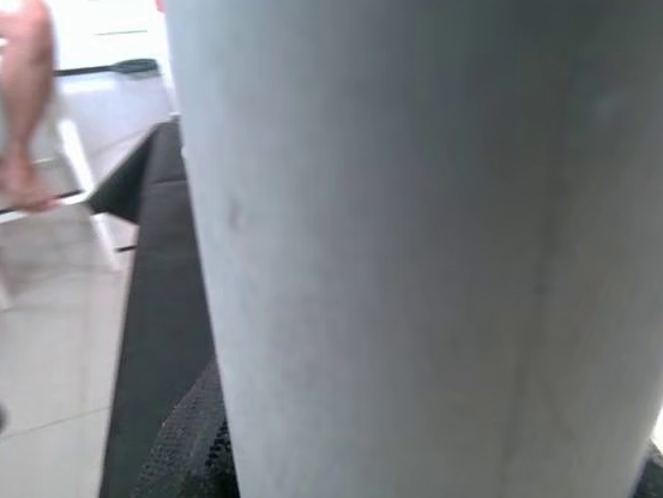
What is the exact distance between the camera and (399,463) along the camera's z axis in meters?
0.054

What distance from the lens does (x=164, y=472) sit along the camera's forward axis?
6.0cm

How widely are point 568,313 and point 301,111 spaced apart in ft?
0.105

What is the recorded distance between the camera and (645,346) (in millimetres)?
51

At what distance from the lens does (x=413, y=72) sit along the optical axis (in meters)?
0.041

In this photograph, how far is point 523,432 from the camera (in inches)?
2.04

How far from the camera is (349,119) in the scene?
4.3 cm

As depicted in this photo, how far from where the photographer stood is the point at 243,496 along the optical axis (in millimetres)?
63

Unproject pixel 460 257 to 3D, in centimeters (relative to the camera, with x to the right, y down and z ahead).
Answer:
(1.2, 0.1, 4.5)

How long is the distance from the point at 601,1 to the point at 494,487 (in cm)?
5.0

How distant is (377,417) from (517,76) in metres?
0.036

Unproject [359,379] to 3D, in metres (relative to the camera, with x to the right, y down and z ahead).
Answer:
(0.003, 0.014, 0.051)

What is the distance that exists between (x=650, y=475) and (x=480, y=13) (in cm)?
6.4

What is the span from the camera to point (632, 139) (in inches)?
1.65

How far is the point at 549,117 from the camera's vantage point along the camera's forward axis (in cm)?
4.1

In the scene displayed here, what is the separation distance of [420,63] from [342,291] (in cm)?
2.2

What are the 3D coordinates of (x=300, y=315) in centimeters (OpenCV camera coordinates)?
(-0.3, 0.7, 5.0)
